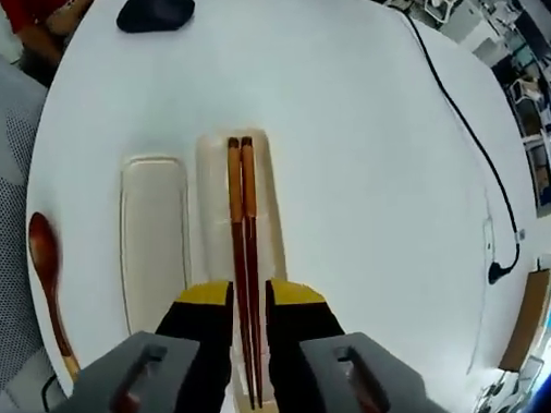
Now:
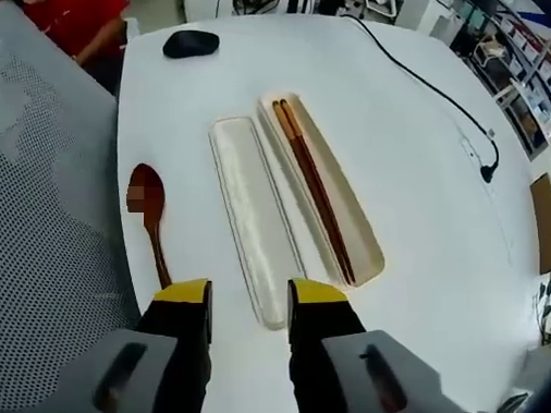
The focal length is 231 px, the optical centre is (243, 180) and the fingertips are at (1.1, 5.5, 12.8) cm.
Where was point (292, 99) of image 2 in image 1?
[260, 142]
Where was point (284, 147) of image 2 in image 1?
[221, 229]
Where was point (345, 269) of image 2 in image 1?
[253, 392]
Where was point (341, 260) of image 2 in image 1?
[251, 382]
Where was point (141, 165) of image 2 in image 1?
[36, 214]
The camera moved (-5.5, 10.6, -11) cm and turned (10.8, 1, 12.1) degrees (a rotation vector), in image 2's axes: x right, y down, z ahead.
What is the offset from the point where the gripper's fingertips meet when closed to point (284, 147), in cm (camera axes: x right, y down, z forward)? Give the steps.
In image 1: (221, 229)
Lens distortion: small
Without the rotation = (221, 229) rotated by (-10.8, -1, -12.1) degrees = (232, 281)
Parallax in y = 281 - 147 = 134 px
Pixels from centre = 281 - 180 = 101 px
Depth = (focal length · move down - pixels from centre · move ahead) / parallax = (231 · 10.6 - 101 · (-11)) / 134 = (2448.6 - (-1111)) / 134 = 3559.6 / 134 = 26.6 cm
Right of the camera ≈ 4.9 cm
Down from the camera ≈ -3.8 cm
Offset = (right, down, depth) - fingertips = (4.9, -3.8, 26.6) - (1.1, 5.5, 12.8) = (3.8, -9.3, 13.8) cm
If I closed now, would that point be between the fingertips? no
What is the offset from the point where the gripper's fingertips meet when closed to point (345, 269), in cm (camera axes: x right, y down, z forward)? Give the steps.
In image 1: (253, 392)
Lens distortion: too large to triangulate
Depth ≈ 19.9 cm
Right of the camera ≈ 10.1 cm
Down from the camera ≈ 8.8 cm
Offset = (right, down, depth) - fingertips = (10.1, 8.8, 19.9) - (1.1, 5.5, 12.8) = (9.0, 3.3, 7.1) cm
If I closed now, would that point be between the fingertips? no
